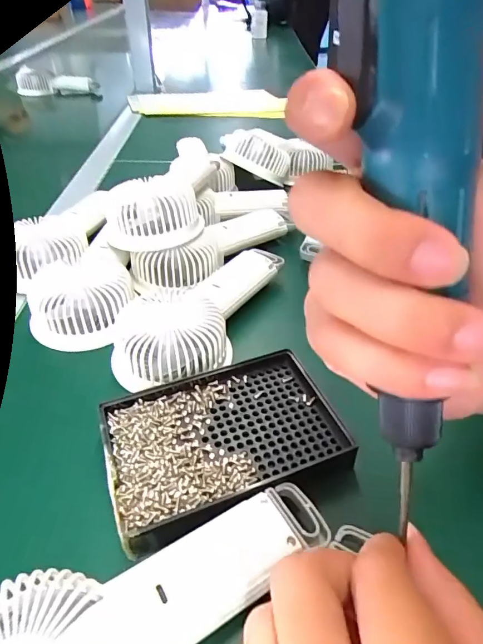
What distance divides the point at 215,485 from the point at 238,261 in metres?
0.21

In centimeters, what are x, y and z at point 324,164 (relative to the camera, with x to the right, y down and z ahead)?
(11.1, -21.2, 57.3)

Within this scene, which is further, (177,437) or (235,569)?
(177,437)

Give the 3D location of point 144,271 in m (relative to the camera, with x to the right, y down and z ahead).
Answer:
(-0.087, -0.045, 0.380)

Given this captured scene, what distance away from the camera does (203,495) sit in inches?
9.03

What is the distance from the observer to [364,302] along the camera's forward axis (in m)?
0.12

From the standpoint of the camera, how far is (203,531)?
0.21 meters

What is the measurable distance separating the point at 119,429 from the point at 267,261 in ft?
0.66

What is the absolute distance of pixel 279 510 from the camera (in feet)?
0.71

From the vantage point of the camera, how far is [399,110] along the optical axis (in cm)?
11.8

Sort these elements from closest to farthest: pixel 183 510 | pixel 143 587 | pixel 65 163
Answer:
1. pixel 143 587
2. pixel 183 510
3. pixel 65 163

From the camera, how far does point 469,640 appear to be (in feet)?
0.43

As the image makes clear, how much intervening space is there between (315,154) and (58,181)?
1.09 metres

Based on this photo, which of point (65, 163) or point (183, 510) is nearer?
point (183, 510)

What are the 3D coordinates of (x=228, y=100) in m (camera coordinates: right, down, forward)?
(-0.028, -0.473, 0.909)

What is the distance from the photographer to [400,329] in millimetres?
121

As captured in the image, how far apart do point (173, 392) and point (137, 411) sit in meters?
0.03

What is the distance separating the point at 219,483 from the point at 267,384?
0.08 m

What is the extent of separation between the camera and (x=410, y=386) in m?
0.12

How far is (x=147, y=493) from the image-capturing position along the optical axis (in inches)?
8.98

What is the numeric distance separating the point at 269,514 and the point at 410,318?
0.457ft

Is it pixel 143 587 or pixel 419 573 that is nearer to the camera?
pixel 419 573

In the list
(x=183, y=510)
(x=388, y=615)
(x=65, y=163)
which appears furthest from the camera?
(x=65, y=163)
